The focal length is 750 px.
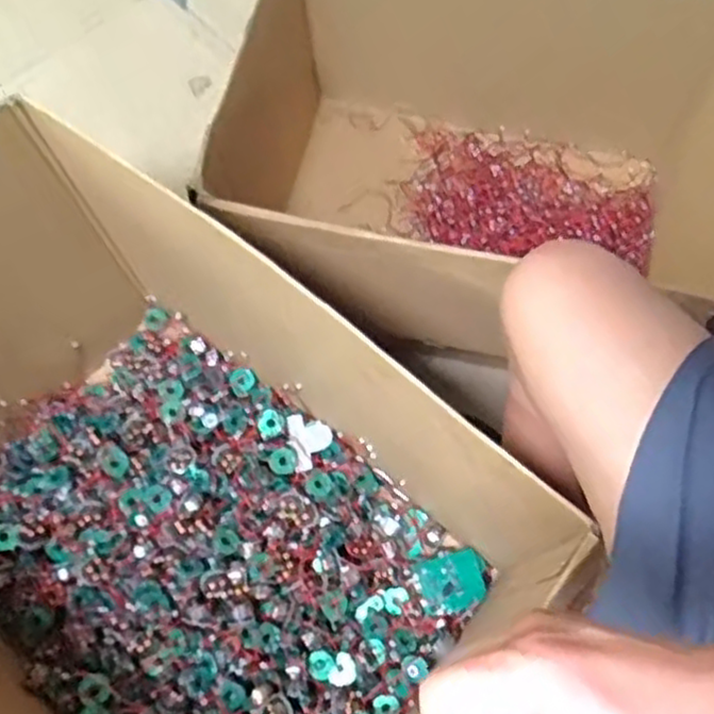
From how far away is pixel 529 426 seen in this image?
2.167 feet

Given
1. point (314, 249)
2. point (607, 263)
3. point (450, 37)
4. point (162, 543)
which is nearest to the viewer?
point (607, 263)

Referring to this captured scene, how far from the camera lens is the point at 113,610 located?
0.893m

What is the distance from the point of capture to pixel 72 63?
45.10 inches

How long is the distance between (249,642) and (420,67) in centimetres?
85.5

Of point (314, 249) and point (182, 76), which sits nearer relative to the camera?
point (314, 249)

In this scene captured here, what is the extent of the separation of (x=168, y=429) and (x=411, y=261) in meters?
0.414

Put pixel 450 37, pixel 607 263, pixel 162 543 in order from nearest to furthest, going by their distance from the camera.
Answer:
pixel 607 263 → pixel 162 543 → pixel 450 37

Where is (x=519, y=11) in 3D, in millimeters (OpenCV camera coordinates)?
(221, -469, 1019)

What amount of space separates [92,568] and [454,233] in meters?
0.679

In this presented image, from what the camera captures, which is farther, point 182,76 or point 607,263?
point 182,76

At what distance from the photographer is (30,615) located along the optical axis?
898 millimetres

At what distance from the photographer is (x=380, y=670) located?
2.956 ft

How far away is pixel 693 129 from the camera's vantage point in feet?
3.178

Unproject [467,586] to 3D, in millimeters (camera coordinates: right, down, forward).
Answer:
(141, 293, 946)

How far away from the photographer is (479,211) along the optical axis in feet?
3.700

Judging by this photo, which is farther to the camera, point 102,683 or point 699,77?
point 699,77

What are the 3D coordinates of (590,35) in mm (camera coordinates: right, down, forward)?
(313, -432, 1004)

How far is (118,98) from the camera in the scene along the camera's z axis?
1.154m

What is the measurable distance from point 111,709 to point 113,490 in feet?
0.837

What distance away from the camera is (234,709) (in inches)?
32.21

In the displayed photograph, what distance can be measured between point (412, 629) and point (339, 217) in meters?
0.604

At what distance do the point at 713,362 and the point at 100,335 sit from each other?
2.668 feet
